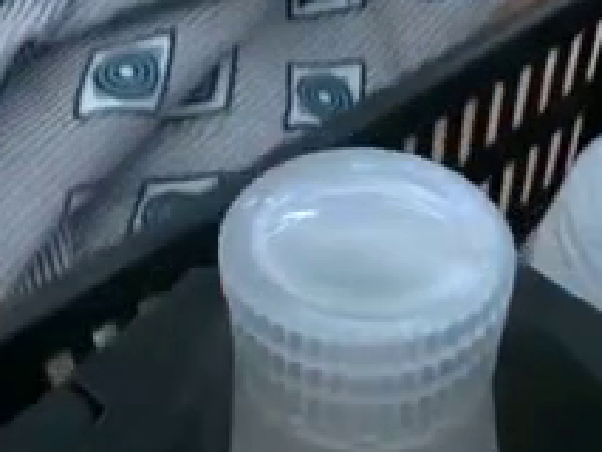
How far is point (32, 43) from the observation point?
15.2cm

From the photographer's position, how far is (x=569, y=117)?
0.563 feet

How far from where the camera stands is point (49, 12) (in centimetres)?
15.4

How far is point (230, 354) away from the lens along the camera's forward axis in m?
0.092

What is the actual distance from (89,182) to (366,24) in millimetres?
71

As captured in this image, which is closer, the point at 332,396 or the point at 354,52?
the point at 332,396

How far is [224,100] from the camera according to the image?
174 millimetres

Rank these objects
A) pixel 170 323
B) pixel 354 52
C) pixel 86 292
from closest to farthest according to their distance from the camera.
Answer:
pixel 170 323
pixel 86 292
pixel 354 52

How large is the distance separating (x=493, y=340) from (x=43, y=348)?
0.177 feet

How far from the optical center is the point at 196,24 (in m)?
0.168

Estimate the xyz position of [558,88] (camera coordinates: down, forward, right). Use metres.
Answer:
(-0.025, 0.164, 0.046)

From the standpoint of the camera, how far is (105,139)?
0.507 ft

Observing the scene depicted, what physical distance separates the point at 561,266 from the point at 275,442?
0.156ft

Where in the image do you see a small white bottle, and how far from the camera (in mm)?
(366, 385), 91 mm

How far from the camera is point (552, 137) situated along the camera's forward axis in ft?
0.569

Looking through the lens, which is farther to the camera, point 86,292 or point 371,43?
point 371,43

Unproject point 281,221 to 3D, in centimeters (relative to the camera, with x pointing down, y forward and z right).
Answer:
(-0.1, 9.9, -0.2)
